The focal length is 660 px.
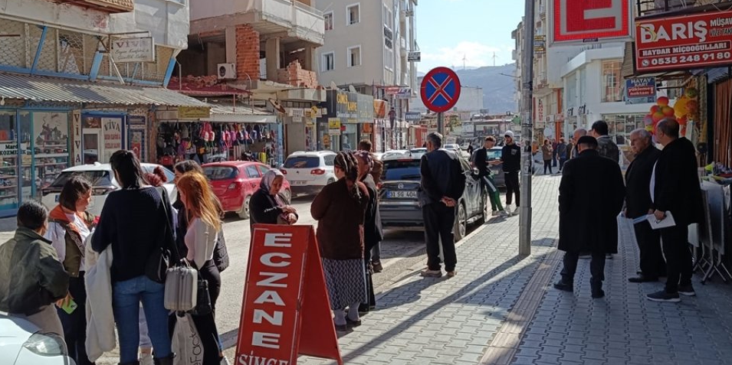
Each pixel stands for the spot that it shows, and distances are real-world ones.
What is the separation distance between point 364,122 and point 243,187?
25768mm

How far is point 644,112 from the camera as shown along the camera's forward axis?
135 feet

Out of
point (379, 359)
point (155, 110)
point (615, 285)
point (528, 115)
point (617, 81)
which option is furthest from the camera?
point (617, 81)

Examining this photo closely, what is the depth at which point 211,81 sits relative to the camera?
91.0 feet

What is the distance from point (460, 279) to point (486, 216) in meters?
6.91

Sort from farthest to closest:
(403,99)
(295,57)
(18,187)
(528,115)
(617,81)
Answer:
(403,99)
(617,81)
(295,57)
(18,187)
(528,115)

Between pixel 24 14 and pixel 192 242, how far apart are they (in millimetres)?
14305

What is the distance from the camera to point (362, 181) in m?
7.13

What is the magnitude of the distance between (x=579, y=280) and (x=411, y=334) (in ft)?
10.2

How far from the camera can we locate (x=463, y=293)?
7.77 m

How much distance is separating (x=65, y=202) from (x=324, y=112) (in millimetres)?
30299

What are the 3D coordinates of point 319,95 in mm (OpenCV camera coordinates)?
(-2329, -4337, 32577)

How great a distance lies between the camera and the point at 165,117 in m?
21.1

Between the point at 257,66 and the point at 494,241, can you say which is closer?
the point at 494,241

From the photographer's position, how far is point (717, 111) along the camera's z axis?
11.7m

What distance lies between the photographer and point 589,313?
6.86m

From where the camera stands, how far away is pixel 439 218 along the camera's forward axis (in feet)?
27.5

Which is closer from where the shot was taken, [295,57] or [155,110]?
[155,110]

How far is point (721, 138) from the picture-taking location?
11332mm

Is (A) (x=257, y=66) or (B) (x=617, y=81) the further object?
(B) (x=617, y=81)

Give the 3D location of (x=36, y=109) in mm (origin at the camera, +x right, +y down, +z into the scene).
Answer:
(-8740, -1927, 16963)

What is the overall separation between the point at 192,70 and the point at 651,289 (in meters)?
27.8

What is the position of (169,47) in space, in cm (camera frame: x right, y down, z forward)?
(-670, -461, 2198)
